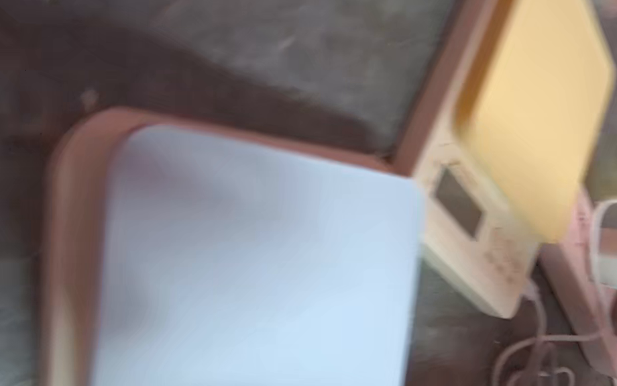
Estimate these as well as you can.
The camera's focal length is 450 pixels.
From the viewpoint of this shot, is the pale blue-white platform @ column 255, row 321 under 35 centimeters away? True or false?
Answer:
true
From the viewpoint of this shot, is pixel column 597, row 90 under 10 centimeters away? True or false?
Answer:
false
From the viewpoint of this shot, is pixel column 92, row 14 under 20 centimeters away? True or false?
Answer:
true
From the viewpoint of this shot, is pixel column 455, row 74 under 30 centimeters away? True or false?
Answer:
true
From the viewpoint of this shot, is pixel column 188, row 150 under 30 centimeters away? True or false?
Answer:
true
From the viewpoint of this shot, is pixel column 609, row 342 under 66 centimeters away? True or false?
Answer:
true
